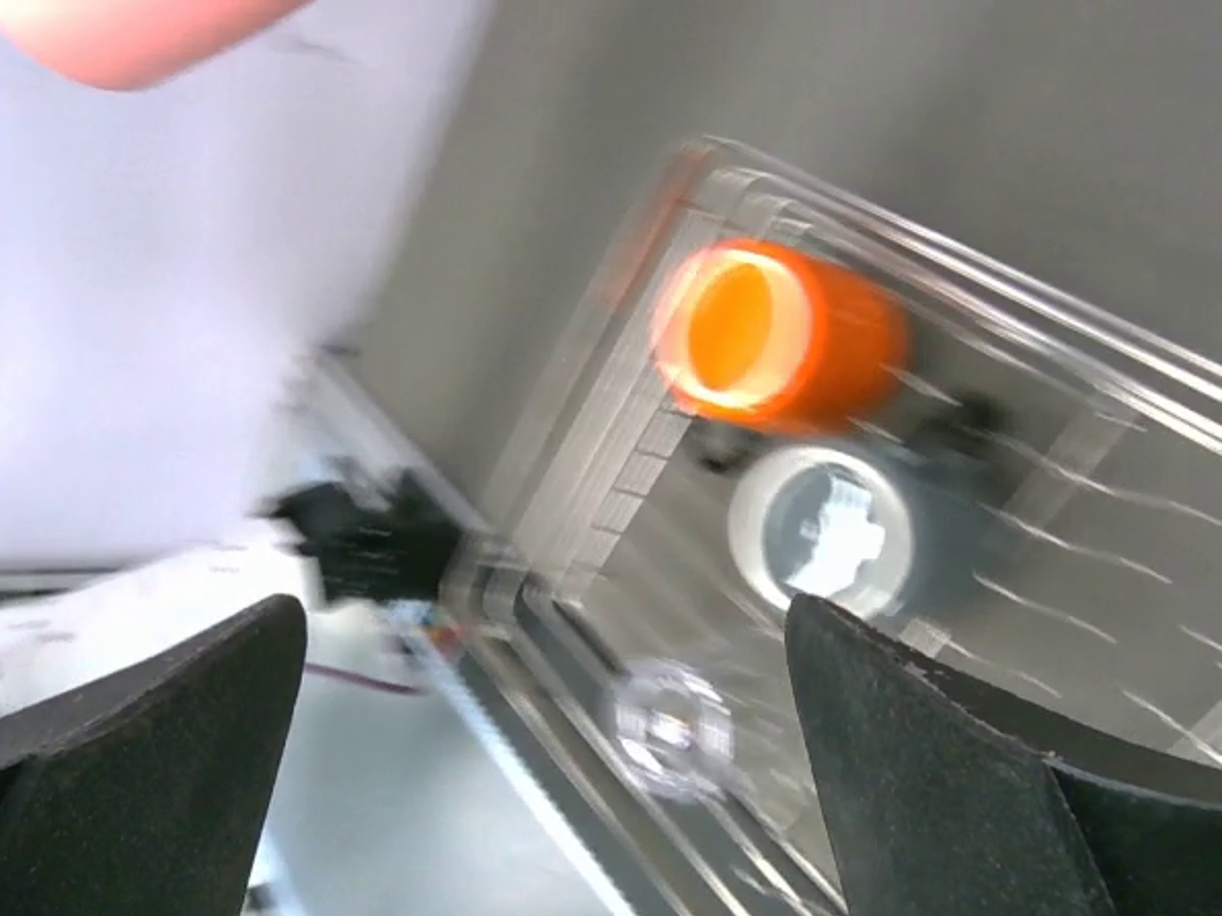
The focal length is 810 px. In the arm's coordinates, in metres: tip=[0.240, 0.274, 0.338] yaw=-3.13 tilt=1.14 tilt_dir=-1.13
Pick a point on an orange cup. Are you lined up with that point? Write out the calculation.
Orange cup: pixel (773, 339)
Where the gripper would land if lowered vertically: (943, 595)
Error right in the picture ~ -0.059 m
Error up in the picture ~ 0.111 m
Picture right, in the arm's axes = (cos(yaw), sin(yaw)) = (cos(-3.13), sin(-3.13)) = (-1.000, -0.012)
Picture up, in the arm's axes = (-sin(yaw), cos(yaw)) = (0.012, -1.000)
Move = error right * picture right + error up * picture up = -0.059 * (-1.000, -0.012) + 0.111 * (0.012, -1.000) = (0.060, -0.110) m
Goal = tip + move = (0.240, 0.274) + (0.060, -0.110) = (0.300, 0.164) m
Distance to move = sqrt(0.060**2 + (-0.110)**2) = 0.125 m
Lined up (within 0.02 m)? 0.125 >= 0.02, so no
